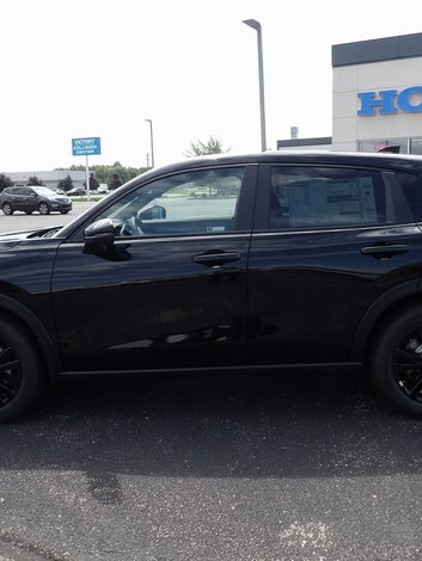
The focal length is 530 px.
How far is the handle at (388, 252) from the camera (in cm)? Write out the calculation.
Opposite edges: (360, 253), (409, 249)
Real span: about 27.5 cm
Span in the image = sqrt((409 - 360)^2 + (253 - 249)^2) = 49 px
Depth = focal length * real span / span in the image = 530 * 27.5 / 49 = 297.4 cm
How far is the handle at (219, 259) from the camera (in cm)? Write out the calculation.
Opposite edges: (191, 259), (241, 257)
Real span: about 28.2 cm
Span in the image = sqrt((241 - 191)^2 + (259 - 257)^2) = 50 px
Depth = focal length * real span / span in the image = 530 * 28.2 / 50 = 298.9 cm
